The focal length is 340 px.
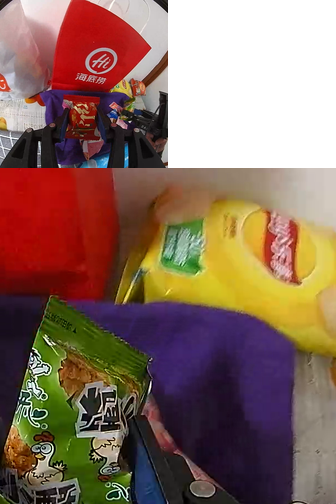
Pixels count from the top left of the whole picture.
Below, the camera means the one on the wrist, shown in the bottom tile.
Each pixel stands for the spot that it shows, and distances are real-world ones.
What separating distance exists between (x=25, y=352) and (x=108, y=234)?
0.100 metres

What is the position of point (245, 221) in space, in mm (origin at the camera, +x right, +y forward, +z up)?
(60, 235, 81)

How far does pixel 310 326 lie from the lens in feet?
0.709

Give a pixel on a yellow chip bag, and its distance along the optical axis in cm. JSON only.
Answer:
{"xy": [252, 270], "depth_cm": 21.9}

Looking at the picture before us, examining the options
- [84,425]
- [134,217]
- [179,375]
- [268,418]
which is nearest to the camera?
[84,425]

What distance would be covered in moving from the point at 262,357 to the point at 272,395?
0.89 inches

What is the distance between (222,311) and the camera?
0.661 ft

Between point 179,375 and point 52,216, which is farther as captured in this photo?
point 179,375

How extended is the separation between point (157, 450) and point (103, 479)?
18mm

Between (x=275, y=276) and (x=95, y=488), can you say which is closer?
(x=95, y=488)

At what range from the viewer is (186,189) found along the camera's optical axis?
0.255 meters

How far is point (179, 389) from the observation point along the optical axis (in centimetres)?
19.9

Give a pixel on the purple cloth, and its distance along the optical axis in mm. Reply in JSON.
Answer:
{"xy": [214, 380], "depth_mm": 192}

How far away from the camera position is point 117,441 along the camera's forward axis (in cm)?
9.5

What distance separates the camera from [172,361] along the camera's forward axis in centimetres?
20.3

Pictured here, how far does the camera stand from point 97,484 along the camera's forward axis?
9.2 cm

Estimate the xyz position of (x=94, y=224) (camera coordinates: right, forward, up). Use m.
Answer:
(-0.040, 0.185, 0.064)

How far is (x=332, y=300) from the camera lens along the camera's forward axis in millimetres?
223

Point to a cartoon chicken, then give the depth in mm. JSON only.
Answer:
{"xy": [105, 452], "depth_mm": 93}

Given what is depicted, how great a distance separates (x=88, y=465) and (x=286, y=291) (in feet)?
0.580
